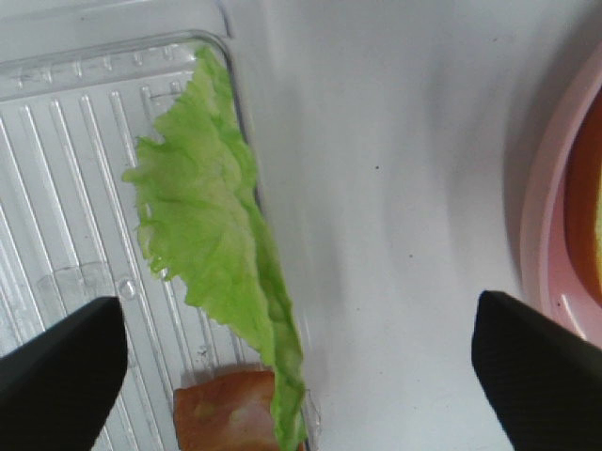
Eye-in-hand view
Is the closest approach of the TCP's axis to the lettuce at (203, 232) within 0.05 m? yep
